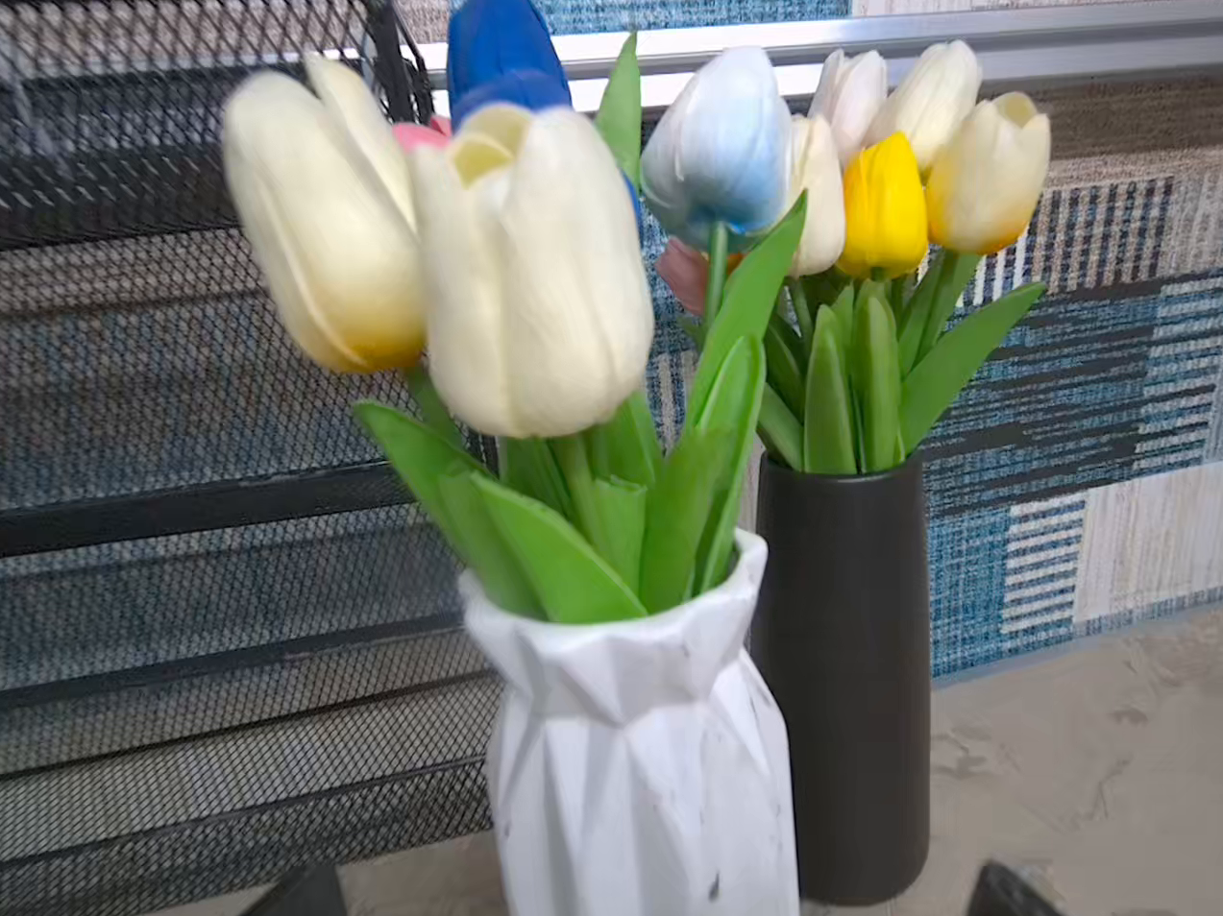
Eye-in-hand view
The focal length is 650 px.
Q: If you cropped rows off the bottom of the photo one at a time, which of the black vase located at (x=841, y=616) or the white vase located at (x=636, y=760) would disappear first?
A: The white vase.
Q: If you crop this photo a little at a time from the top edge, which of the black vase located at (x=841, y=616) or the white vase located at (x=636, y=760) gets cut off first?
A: The black vase.
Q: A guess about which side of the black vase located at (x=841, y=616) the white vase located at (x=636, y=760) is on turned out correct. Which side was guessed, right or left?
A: Left.
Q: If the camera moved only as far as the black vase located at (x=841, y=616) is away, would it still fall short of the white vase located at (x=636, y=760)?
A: No.
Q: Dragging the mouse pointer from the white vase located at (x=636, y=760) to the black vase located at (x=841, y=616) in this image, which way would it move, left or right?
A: Right.
